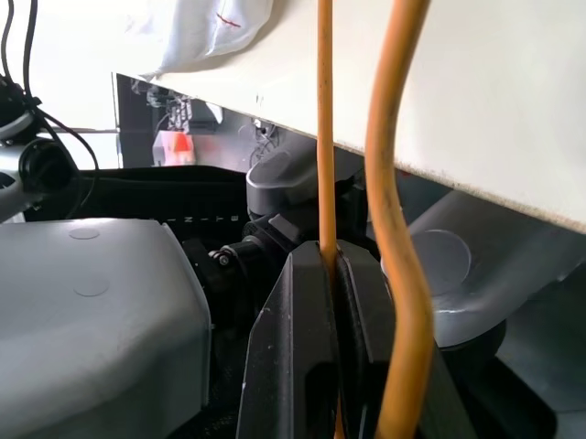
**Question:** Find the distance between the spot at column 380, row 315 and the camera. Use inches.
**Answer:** 2.5 in.

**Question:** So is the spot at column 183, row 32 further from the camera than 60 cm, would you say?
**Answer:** No.

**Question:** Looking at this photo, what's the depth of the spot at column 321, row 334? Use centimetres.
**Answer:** 6.1 cm.

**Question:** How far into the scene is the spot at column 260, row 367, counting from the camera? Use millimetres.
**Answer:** 60 mm.

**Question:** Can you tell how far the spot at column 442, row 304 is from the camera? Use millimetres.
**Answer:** 244 mm.

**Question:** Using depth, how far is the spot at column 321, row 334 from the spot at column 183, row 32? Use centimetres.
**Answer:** 24.1 cm.

